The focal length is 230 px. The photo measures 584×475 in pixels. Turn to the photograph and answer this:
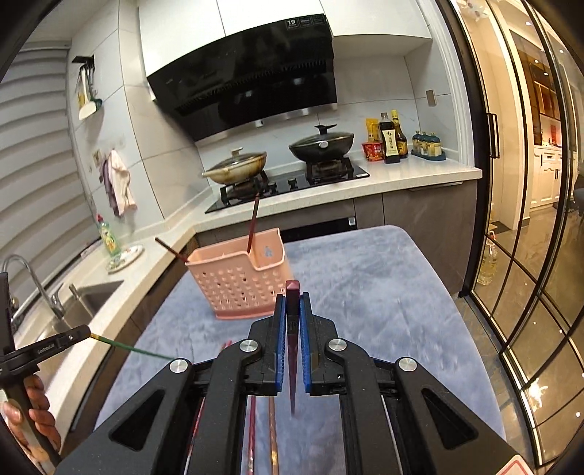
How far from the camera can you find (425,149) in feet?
3.240

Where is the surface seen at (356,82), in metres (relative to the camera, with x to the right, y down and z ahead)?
(0.374, -0.972, 1.058)

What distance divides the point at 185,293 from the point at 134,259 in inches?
14.33

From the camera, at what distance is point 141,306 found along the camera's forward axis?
1.790ft

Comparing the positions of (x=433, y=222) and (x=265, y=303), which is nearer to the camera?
(x=265, y=303)

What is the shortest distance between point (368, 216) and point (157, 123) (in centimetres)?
111.0

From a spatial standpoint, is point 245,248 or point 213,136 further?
point 213,136

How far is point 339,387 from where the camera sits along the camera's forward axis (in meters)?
0.060

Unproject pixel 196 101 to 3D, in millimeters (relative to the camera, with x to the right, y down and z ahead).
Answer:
(-500, -748, 918)

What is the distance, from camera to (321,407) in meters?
0.238

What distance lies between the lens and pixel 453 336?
0.850ft

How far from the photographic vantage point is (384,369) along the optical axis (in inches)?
2.54

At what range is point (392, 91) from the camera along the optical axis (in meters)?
1.060

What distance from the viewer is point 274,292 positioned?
40.9 cm

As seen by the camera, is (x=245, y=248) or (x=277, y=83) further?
(x=277, y=83)

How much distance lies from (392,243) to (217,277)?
0.408 meters

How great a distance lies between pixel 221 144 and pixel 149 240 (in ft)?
2.464

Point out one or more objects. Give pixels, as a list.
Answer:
- dark red chopstick [292,292]
